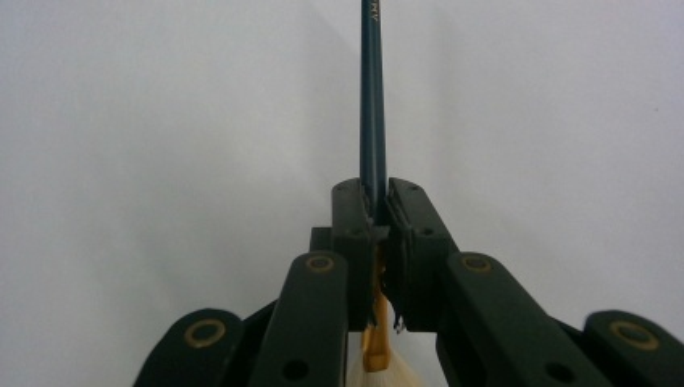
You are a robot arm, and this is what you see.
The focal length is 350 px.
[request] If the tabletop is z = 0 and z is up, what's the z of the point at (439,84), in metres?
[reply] 0.000 meters.
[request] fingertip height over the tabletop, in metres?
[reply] 0.038 meters.
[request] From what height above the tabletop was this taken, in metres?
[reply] 0.150 meters.
